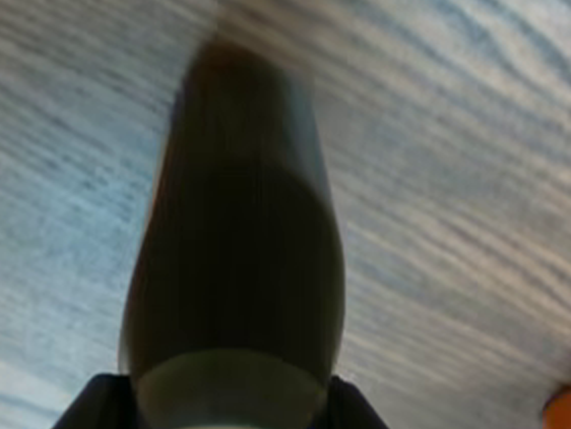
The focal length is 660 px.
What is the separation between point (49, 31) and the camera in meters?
0.141

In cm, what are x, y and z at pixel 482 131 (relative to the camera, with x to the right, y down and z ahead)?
(4.4, -1.9, 15.4)

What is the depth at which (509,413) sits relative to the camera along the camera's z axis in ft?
0.660

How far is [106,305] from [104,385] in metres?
0.098

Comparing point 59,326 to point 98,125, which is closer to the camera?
point 98,125

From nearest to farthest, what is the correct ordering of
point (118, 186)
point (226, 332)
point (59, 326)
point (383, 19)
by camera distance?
point (226, 332)
point (383, 19)
point (118, 186)
point (59, 326)

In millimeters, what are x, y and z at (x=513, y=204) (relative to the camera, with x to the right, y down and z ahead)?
(54, -3, 164)

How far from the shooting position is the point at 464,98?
0.493ft

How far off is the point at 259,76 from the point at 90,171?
49 millimetres

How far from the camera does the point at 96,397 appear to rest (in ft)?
0.272

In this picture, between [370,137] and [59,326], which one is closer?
[370,137]

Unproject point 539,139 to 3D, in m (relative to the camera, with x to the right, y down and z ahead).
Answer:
(0.057, -0.017, 0.155)

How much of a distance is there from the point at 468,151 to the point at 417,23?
3.3 centimetres

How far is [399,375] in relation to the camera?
0.635ft

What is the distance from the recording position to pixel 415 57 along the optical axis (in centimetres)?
14.5

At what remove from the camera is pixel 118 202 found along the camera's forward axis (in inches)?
6.45

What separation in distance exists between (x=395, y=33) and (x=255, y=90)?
1.30 inches

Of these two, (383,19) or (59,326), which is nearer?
(383,19)

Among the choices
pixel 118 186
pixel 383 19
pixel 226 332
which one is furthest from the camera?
pixel 118 186

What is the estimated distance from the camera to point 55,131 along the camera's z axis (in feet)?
0.503

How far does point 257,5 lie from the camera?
0.139 meters

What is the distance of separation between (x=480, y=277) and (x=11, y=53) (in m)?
0.128
